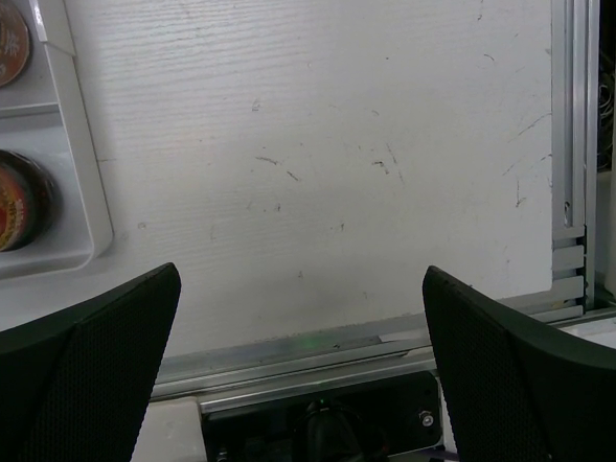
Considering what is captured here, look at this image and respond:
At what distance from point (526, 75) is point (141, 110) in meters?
0.29

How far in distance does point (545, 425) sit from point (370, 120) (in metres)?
0.27

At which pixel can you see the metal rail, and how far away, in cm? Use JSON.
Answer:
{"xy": [569, 131], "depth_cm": 35.1}

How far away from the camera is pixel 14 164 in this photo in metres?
0.25

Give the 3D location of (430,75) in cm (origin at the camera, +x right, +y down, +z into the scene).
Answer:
(9.2, -11.7, 30.5)

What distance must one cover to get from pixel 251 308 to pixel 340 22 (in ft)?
0.73

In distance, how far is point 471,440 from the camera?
0.327 ft

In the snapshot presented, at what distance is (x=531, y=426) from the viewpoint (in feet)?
0.23

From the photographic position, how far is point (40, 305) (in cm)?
30.4

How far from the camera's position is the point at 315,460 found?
0.28 meters

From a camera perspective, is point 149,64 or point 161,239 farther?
point 161,239

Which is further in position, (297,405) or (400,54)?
(297,405)

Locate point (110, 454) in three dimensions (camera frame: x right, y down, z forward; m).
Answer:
(-0.050, 0.057, 0.104)

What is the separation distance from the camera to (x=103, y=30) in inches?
10.76

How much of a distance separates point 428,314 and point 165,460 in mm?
296

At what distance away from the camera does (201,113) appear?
29.1 centimetres

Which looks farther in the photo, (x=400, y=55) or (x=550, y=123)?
(x=550, y=123)

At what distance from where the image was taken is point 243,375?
13.47 inches
